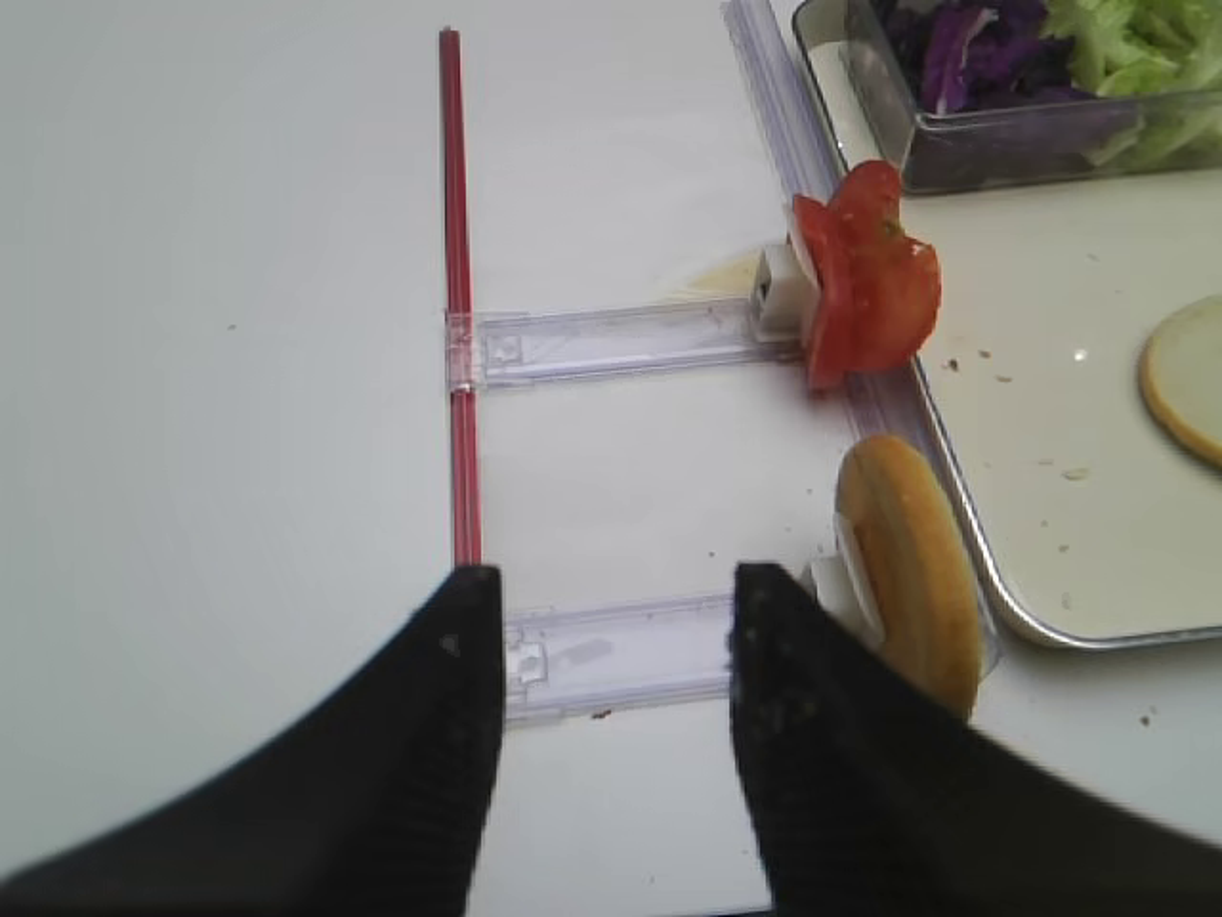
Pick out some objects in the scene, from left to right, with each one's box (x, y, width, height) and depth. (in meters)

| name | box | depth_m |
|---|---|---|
| red strip | [439, 29, 42, 536] | 0.360 |
| red tomato slice | [792, 195, 61, 195] | 0.364 |
| metal tray | [792, 0, 430, 650] | 0.360 |
| red tomato slice | [829, 160, 72, 86] | 0.377 |
| round beige flatbread | [836, 436, 145, 282] | 0.269 |
| clear plastic container | [844, 0, 378, 195] | 0.439 |
| red tomato slice | [850, 237, 91, 134] | 0.356 |
| purple cabbage | [876, 0, 207, 115] | 0.449 |
| green lettuce | [1044, 0, 178, 170] | 0.447 |

